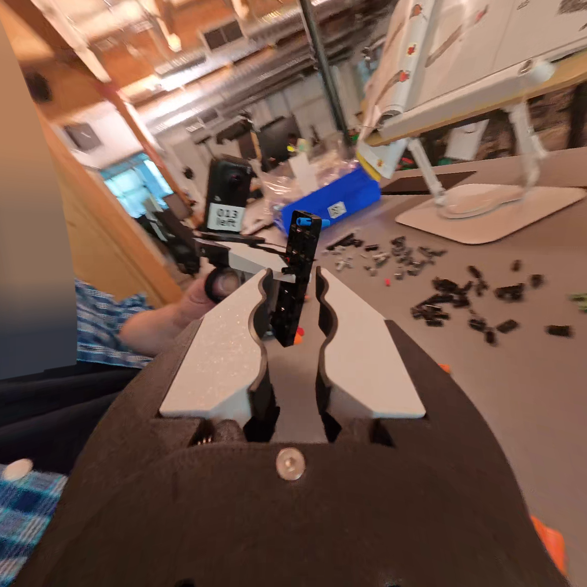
Which of these two is further from the camera: the open instruction booklet @ [444, 57], the white stand @ [495, 203]? Reply in plain English.
Answer:
The white stand sits farther back.
What's the 3D distance the white stand @ [495, 203] to the open instruction booklet @ [444, 57]? Reply in plain English.
Answer:
Estimated: 22.0 cm.
The surface at [516, 361] is how far from the surface at [329, 260]? Reply in plain English.
Answer:
I'd say 34.7 cm.
Let me know the depth of the surface at [474, 299]. Reply in plain English.
Answer:
Estimated at 26.8 cm.
How far is the surface at [98, 331] from me, looking through this camera? Reply in plain English.
Answer:
About 31.9 cm from the camera.
Who is nearer to the camera, the surface at [516, 361] or the surface at [329, 260]? Reply in plain English.
Answer:
The surface at [516, 361].
Which of the two, the surface at [90, 345] or the surface at [204, 319], is further from the camera? Reply in plain English.
Answer:
Looks like the surface at [90, 345].
